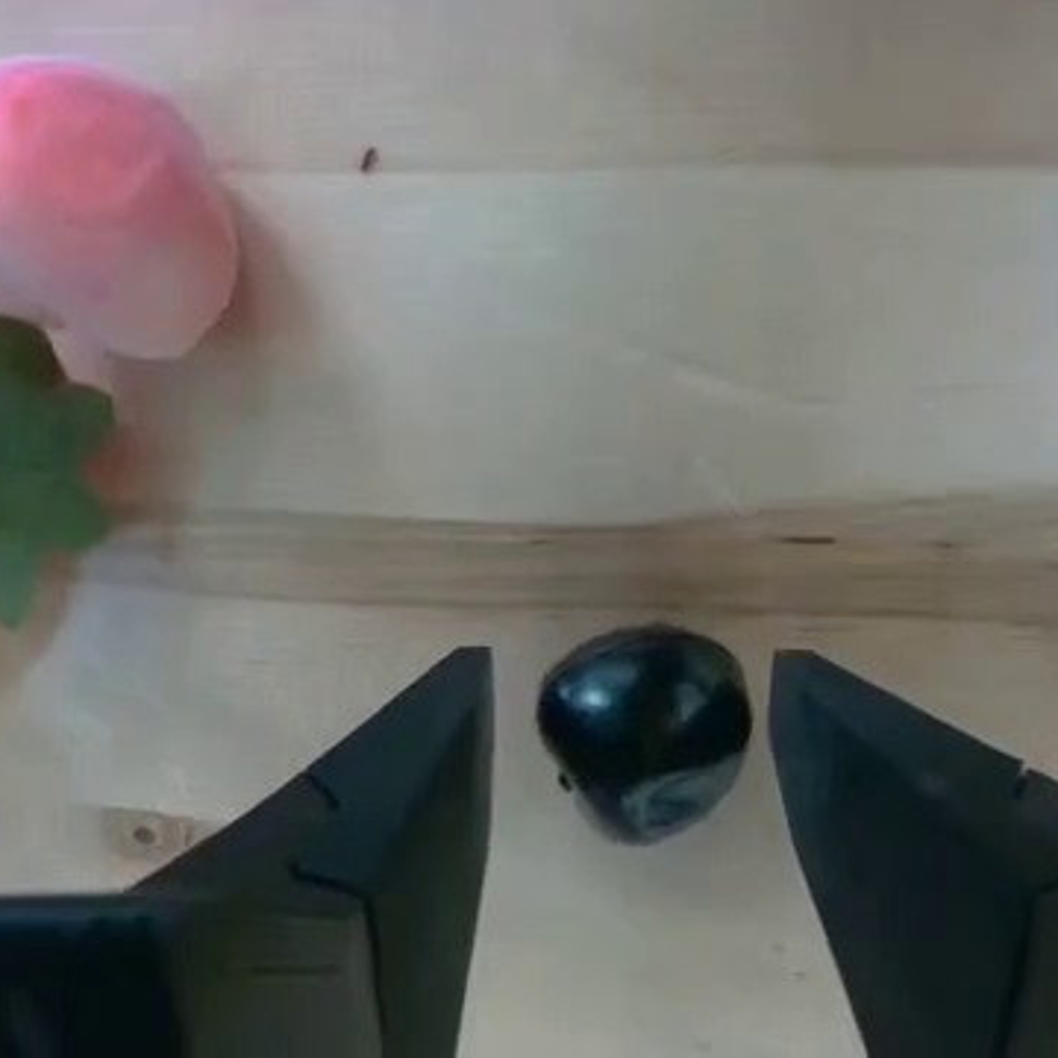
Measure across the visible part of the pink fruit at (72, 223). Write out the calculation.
Real size ≈ 3.2 cm
Opposite edges: (35, 321), (128, 80)
Size in pixels = √((128 − 35)² + (321 − 80)²) = 258 px
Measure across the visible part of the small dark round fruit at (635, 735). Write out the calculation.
Real size ≈ 2.4 cm
Opposite edges: (559, 767), (744, 691)
Size in pixels = √((744 − 559)² + (767 − 691)²) = 200 px
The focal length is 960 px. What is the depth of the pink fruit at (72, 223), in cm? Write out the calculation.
Distance from the camera = focal length × real size / size in pixels = 960 × 3.2 / 258 = 11.9 cm
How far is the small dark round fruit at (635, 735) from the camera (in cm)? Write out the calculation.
Distance from the camera = focal length × real size / size in pixels = 960 × 2.4 / 200 = 11.5 cm
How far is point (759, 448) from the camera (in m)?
0.13
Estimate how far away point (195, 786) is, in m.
0.15
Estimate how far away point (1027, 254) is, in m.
0.12
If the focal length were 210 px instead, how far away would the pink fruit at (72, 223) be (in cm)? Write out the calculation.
Distance from the camera = focal length × real size / size in pixels = 210 × 3.2 / 258 = 2.6 cm
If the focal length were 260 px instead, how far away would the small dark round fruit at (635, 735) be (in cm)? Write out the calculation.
Distance from the camera = focal length × real size / size in pixels = 260 × 2.4 / 200 = 3.1 cm
